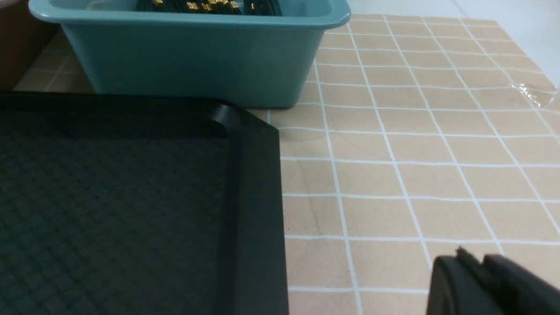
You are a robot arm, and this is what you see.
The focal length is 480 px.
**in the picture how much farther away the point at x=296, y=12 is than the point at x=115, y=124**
The extra depth of the point at x=296, y=12 over the point at x=115, y=124 is 10.8 cm.

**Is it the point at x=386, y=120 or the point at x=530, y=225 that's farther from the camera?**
Of the point at x=386, y=120 and the point at x=530, y=225, the one sitting further away is the point at x=386, y=120.

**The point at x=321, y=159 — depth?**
The point at x=321, y=159 sits 38.0 cm from the camera.

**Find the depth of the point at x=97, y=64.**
From the lens, the point at x=97, y=64 is about 37.5 cm away.

